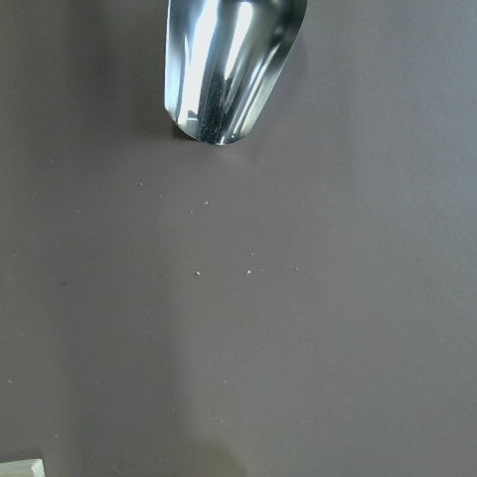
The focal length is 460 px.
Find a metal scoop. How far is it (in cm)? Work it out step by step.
Position in the image: (227, 65)
Edges: (164, 73), (280, 73)
Span in pixels = 280 - 164 = 116 px
Actual span ~ 8.4 cm
Depth = focal length * actual span / span in pixels = 460 * 8.4 / 116 = 33.3 cm
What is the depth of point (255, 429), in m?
0.359
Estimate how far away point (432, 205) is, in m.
0.356
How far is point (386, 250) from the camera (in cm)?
35.7
